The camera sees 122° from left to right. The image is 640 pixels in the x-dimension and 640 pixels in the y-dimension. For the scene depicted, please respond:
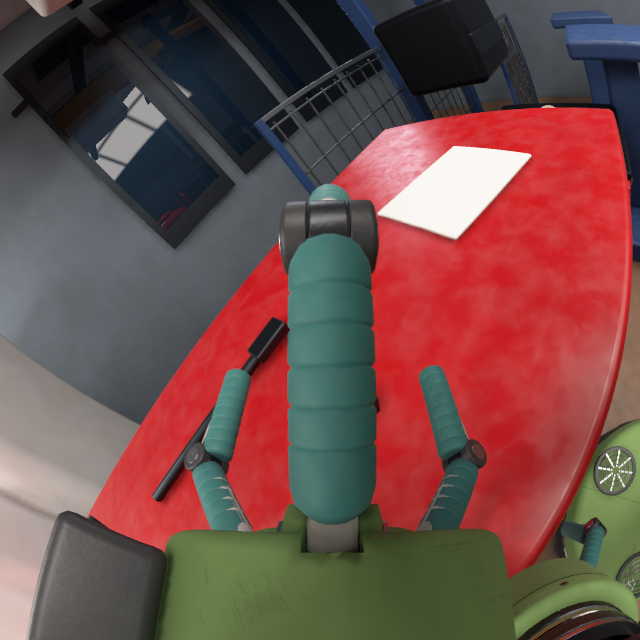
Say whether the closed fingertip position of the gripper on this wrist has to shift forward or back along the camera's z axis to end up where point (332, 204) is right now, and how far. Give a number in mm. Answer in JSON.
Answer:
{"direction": "back", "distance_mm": 85}

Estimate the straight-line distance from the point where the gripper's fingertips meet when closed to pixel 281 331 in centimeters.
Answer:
38.0

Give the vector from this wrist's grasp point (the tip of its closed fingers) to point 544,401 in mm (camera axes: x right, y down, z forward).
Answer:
(211, 74, 95)

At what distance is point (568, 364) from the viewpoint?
0.229m

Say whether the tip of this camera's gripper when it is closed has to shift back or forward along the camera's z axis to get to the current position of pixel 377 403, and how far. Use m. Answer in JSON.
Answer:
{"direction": "forward", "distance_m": 0.203}

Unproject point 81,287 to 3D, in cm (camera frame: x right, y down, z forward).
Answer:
(-172.9, -23.6, 169.5)

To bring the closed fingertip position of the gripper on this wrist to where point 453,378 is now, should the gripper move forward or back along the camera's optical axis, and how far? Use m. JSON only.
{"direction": "forward", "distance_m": 0.172}

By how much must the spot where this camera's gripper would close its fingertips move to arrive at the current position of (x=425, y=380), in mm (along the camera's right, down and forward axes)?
(45, 24, 6)

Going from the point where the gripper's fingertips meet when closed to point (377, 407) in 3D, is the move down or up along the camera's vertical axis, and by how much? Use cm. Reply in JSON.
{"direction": "down", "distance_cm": 9.5}

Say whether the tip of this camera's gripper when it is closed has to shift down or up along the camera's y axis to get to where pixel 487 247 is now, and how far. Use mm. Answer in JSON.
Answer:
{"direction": "up", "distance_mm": 109}

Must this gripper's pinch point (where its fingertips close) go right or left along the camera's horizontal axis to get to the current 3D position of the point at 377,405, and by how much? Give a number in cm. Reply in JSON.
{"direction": "right", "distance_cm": 6.0}

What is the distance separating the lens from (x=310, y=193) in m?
1.396

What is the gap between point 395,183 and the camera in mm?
628

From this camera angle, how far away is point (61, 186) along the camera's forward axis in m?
1.408

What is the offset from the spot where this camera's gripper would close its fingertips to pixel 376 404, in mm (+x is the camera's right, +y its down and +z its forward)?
(59, 92, 200)

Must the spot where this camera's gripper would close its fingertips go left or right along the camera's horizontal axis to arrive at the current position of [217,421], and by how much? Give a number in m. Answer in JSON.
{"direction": "left", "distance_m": 0.051}

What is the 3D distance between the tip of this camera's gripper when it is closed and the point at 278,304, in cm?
47.3
